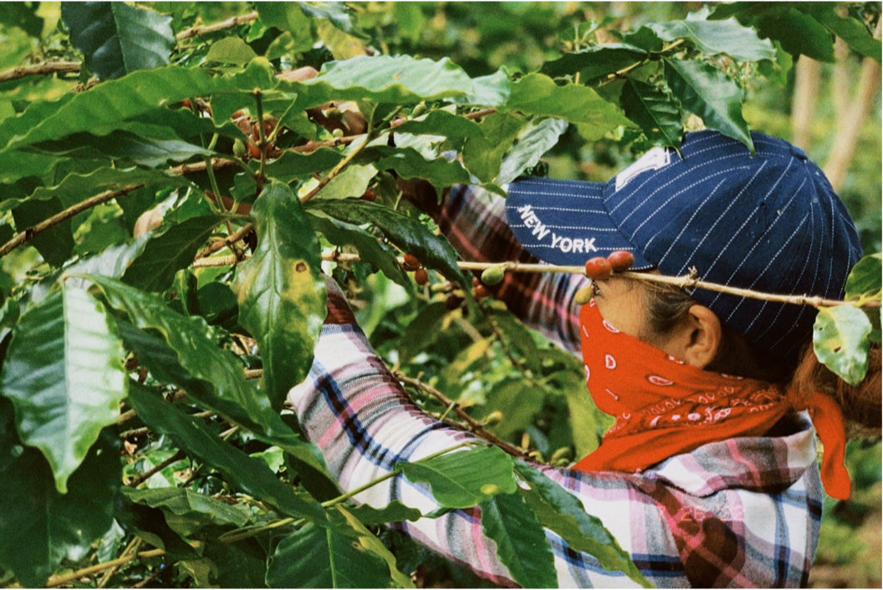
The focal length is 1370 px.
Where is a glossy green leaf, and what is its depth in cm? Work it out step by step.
Position in the image: (198, 364)
Opposite edges: (90, 274), (321, 466)
Apparent size = √((321 − 90)² + (466 − 274)²) = 300 px
Real size ≈ 16.4 cm
Depth = focal length × real size / apparent size = 1370 × 16.4 / 300 = 74.9 cm
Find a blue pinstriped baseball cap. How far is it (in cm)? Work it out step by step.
Position in the image: (707, 226)
Opposite edges: (508, 194), (858, 252)
Apparent size = √((858 − 508)² + (252 − 194)²) = 355 px
Real size ≈ 29.1 cm
Depth = focal length × real size / apparent size = 1370 × 29.1 / 355 = 112.3 cm
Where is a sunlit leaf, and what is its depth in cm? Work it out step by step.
Position in the image: (282, 291)
Opposite edges: (280, 184), (283, 402)
Apparent size = √((283 − 280)² + (402 − 184)²) = 218 px
Real size ≈ 12.9 cm
Depth = focal length × real size / apparent size = 1370 × 12.9 / 218 = 81.1 cm
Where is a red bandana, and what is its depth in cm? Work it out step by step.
Position in the image: (685, 405)
Opposite edges: (587, 379), (844, 445)
Apparent size = √((844 − 587)² + (445 − 379)²) = 265 px
Real size ≈ 22.4 cm
Depth = focal length × real size / apparent size = 1370 × 22.4 / 265 = 115.8 cm
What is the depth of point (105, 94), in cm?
75.3
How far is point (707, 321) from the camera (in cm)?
111.9
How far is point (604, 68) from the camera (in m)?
1.05
